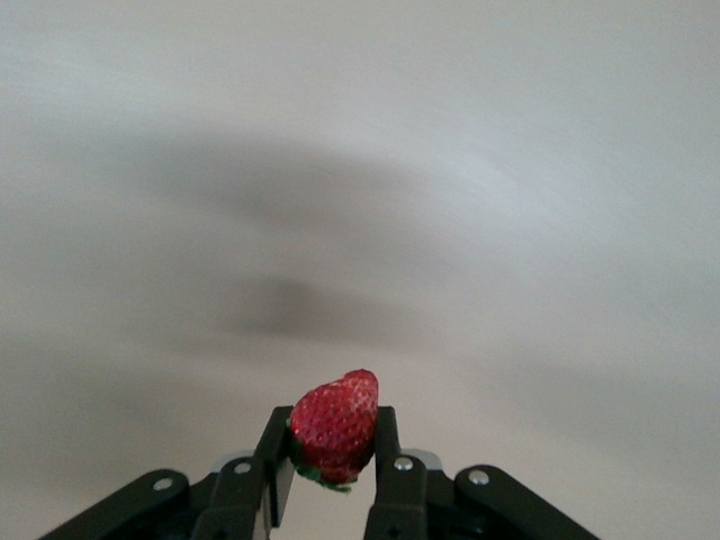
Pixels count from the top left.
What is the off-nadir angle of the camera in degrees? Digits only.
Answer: 13
